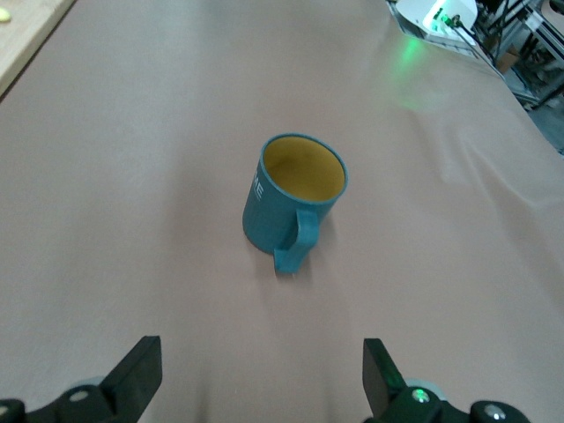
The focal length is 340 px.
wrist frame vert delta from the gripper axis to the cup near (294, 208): 0.058 metres up
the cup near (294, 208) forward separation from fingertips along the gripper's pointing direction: 0.109 metres
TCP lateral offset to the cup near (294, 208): 0.018 metres right
